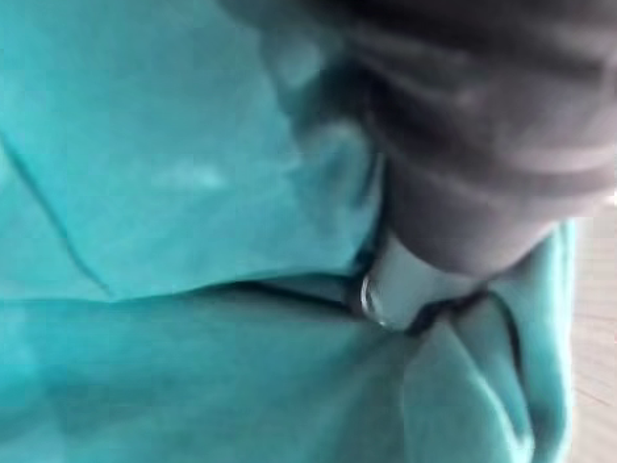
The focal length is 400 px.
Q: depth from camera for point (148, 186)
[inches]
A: 3.1 inches
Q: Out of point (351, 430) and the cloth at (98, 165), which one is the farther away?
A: Point (351, 430)
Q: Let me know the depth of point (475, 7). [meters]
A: 0.095 meters
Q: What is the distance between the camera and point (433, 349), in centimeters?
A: 10.2 centimeters
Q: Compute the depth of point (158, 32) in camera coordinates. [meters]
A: 0.067 meters
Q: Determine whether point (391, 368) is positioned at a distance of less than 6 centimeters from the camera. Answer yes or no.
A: No
